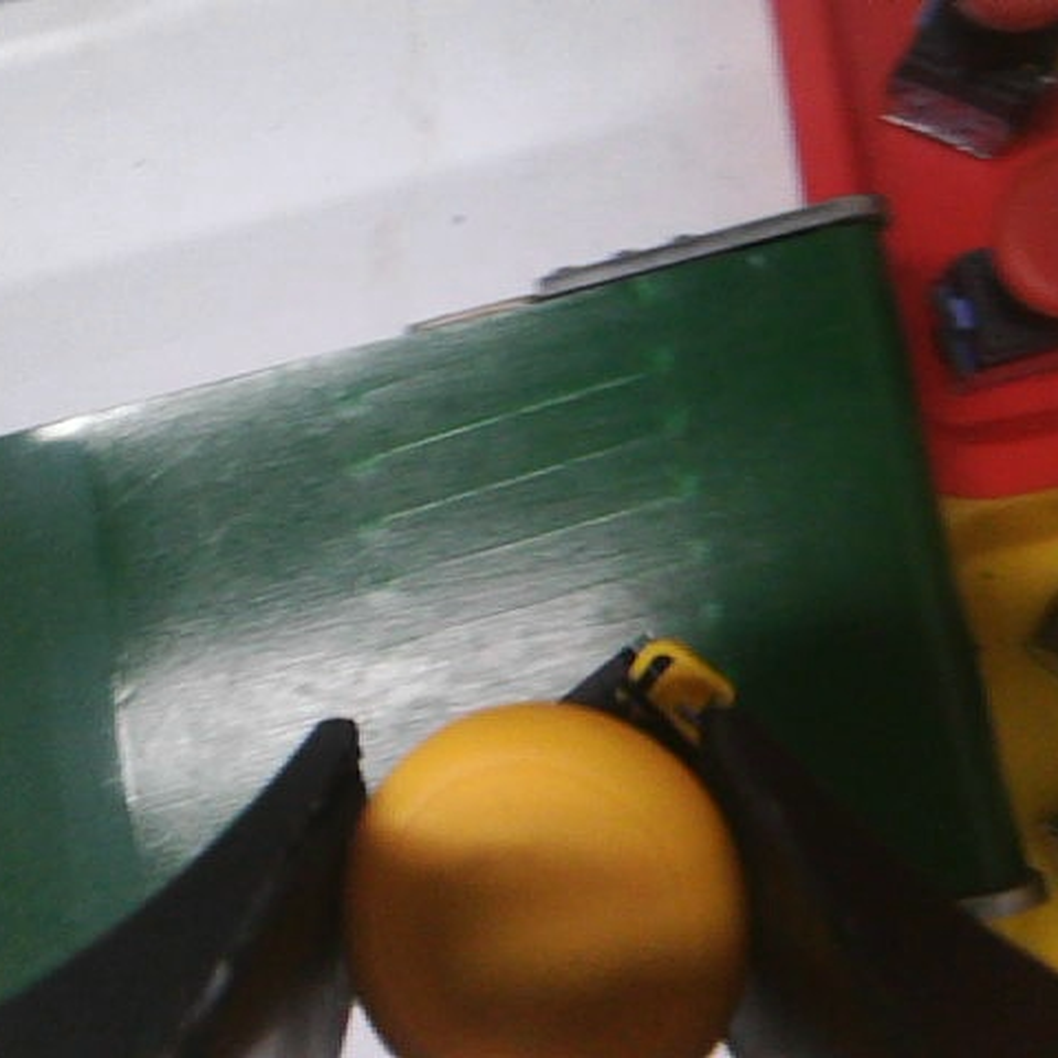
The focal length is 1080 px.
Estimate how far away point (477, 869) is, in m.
0.093
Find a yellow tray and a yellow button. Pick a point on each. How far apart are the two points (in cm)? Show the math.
Yellow tray: at (1021, 545), depth ~ 28.9 cm
Yellow button: at (545, 882), depth ~ 9.2 cm
Offset in the image plane ~ 13.1 cm
Depth offset = 28.9 - 9.2 = 19.7 cm
Straight-line distance = sqrt(offset in the image plane**2 + depth offset**2) = sqrt(13.1**2 + 19.7**2) = 23.7 cm
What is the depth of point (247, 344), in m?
0.340
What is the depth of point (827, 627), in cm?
23.5
